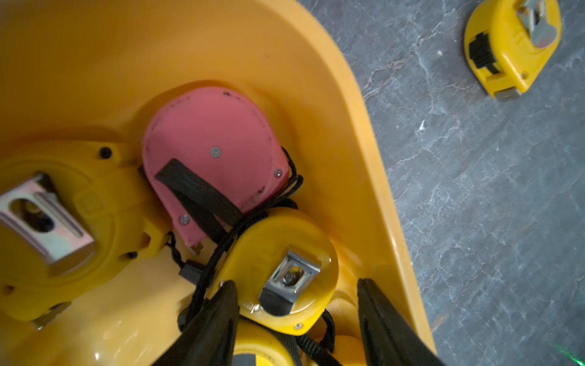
> How far forward along the approach axis does the clip-up yellow measure at (512, 31) sit relative to the gripper's fingertips?
Around 9.1 centimeters.
> Is the clip-up yellow measure at (512, 31) to the gripper's left or to its right?
Right.
